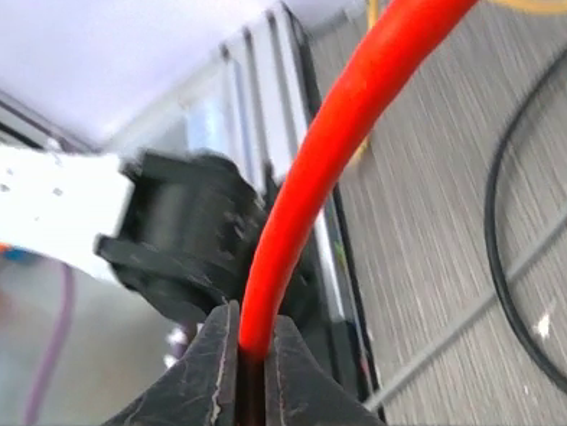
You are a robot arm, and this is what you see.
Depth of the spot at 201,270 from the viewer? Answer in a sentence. The distance between the lens and the spot at 201,270 is 328 mm.
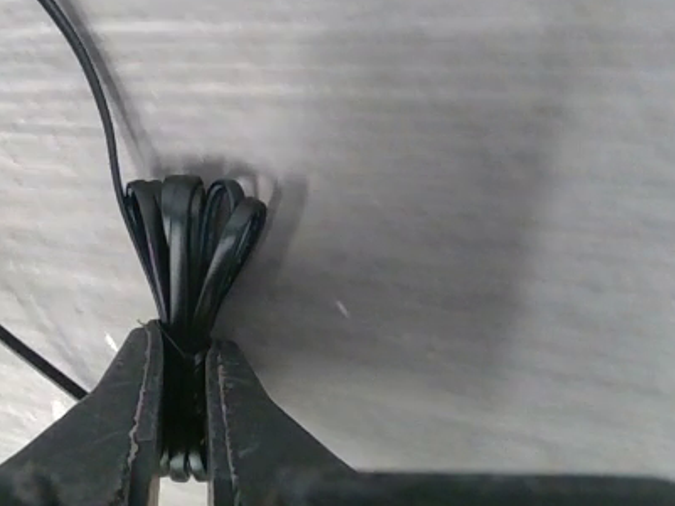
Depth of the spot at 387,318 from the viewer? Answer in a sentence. The distance between the lens and the spot at 387,318 is 136 mm.
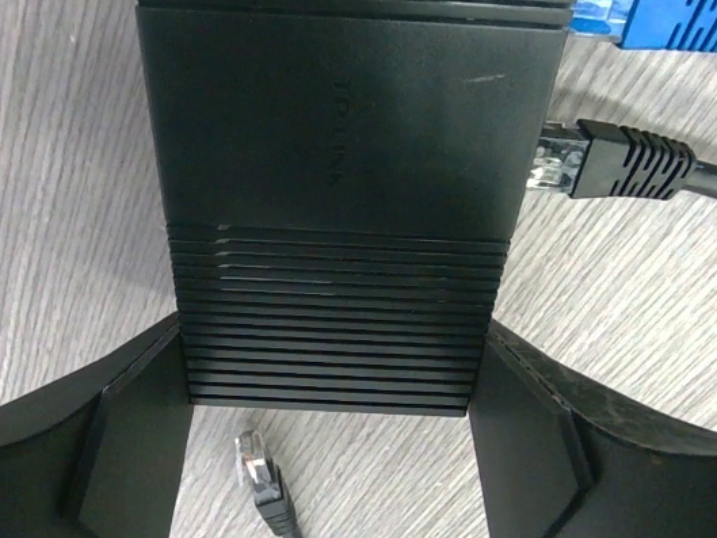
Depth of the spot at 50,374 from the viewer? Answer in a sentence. The distance between the lens and the spot at 50,374 is 171 mm.
